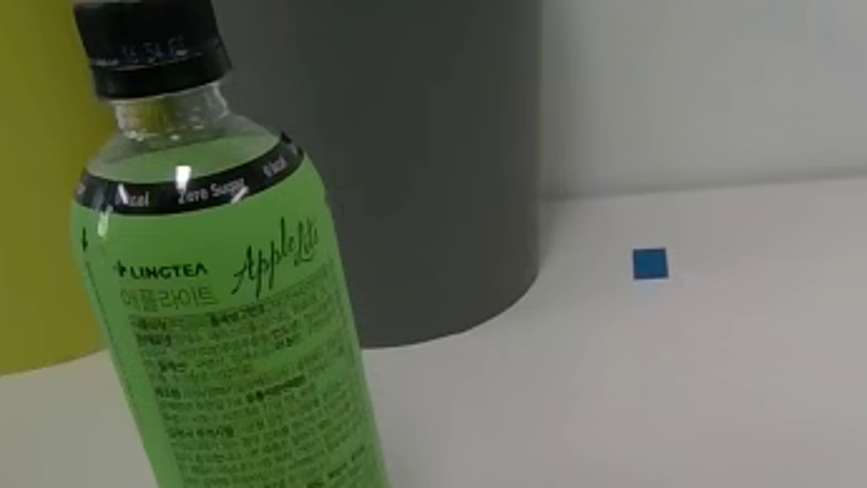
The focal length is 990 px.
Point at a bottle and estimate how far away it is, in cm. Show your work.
Pixel: (234, 353)
Endpoints: (118, 371), (350, 305)
Span in the image = √((350 − 118)² + (371 − 305)²) = 241 px
True span ≈ 6.0 cm
Depth = focal length × true span ÷ span in the image = 990 × 6.0 ÷ 241 = 24.6 cm
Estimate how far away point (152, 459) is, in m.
0.263
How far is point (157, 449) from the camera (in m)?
0.256
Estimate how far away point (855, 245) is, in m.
0.553
